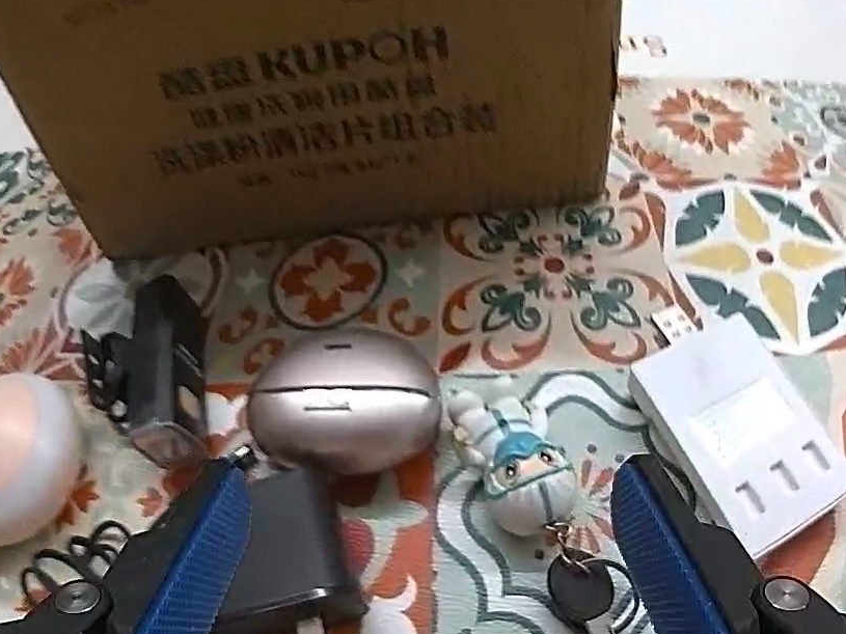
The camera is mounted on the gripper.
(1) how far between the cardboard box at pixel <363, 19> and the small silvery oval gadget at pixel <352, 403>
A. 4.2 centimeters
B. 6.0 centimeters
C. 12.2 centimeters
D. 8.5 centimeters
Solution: C
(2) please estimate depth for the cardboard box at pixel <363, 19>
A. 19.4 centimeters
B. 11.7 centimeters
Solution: A
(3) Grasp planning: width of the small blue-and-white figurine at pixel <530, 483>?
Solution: 2.2 centimeters
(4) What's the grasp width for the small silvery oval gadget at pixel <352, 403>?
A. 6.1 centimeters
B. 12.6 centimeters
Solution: A
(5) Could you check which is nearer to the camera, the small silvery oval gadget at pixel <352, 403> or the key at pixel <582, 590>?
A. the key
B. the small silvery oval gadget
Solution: A
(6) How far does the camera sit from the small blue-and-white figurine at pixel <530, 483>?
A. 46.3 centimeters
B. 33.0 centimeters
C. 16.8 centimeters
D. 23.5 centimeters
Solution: C
